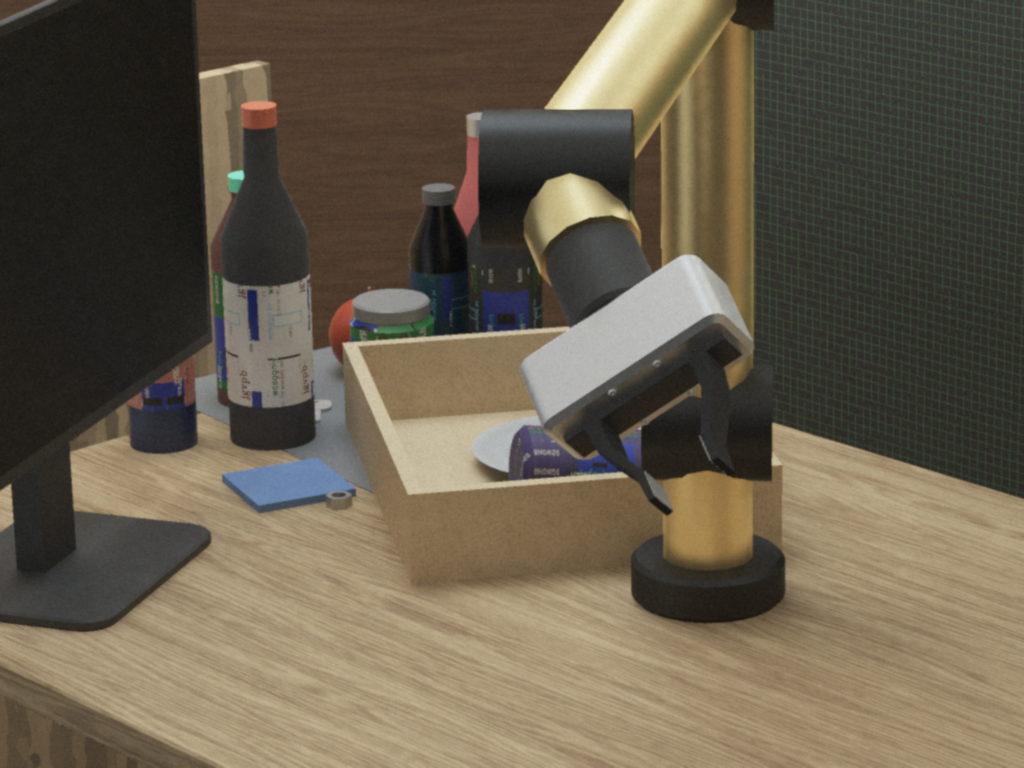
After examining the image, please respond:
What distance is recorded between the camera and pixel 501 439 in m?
2.97

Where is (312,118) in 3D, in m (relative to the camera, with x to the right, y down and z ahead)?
(-0.328, -0.437, 5.626)

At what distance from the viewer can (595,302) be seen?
7.061ft

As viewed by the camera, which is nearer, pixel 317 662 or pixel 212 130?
pixel 317 662

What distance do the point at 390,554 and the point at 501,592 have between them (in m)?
0.12

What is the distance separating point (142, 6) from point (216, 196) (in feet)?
2.36

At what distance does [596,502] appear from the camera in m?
2.69

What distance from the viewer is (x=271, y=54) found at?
5.59m

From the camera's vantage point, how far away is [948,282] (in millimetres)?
3246

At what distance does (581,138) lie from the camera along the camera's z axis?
7.269 feet

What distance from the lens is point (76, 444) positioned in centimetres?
340.7

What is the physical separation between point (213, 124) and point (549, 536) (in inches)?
35.38

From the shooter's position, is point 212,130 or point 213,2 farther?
point 213,2

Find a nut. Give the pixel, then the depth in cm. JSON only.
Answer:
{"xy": [338, 500], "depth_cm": 284.7}

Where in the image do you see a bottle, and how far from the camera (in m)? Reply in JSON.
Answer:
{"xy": [267, 300], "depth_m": 2.950}

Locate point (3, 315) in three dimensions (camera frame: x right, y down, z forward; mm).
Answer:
(-383, -52, 2573)

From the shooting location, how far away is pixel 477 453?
2.92 metres

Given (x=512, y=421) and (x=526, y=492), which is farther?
(x=512, y=421)

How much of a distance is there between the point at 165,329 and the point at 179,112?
18.1cm
